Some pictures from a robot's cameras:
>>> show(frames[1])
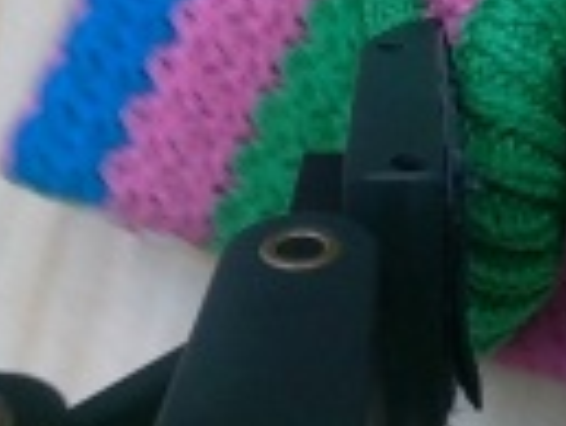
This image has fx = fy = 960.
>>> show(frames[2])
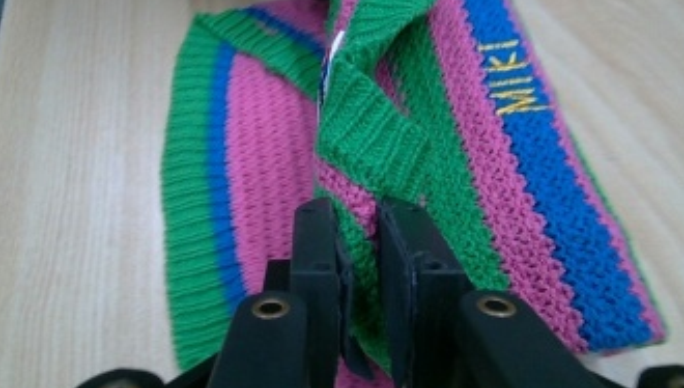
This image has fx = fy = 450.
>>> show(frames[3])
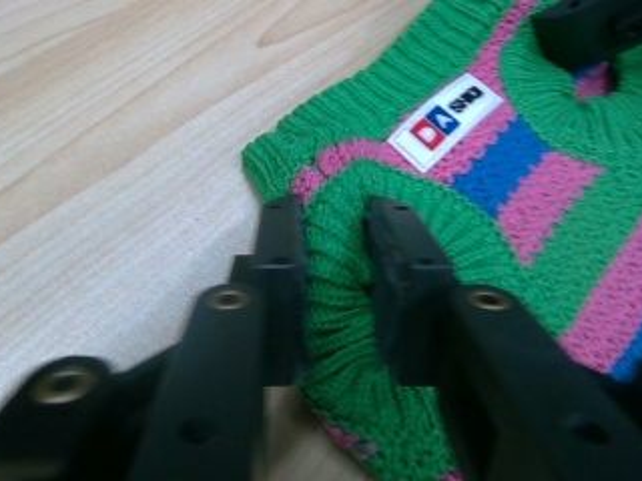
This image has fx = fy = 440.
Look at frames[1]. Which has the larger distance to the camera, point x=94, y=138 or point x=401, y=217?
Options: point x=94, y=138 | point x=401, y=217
point x=94, y=138
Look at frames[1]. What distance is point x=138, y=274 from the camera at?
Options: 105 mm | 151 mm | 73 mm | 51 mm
151 mm
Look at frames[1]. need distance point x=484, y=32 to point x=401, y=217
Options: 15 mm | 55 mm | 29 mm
29 mm
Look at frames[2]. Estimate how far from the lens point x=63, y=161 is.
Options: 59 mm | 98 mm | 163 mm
163 mm
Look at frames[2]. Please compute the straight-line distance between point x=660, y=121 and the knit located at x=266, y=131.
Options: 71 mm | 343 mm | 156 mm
156 mm
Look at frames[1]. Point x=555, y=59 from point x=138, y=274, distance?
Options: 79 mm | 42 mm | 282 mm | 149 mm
79 mm
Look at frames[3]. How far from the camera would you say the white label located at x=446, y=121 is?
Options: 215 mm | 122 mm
122 mm
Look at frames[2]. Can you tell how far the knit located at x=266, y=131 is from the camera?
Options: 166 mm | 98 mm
166 mm
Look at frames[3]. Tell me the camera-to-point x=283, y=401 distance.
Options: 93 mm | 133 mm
93 mm
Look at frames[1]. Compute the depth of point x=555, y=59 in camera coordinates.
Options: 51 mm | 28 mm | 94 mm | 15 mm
94 mm
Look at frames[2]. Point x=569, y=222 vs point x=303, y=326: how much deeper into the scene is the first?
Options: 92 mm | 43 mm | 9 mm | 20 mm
43 mm
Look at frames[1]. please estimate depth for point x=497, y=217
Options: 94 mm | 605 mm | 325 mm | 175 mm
94 mm
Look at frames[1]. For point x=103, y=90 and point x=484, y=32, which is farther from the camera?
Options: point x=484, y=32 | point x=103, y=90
point x=103, y=90
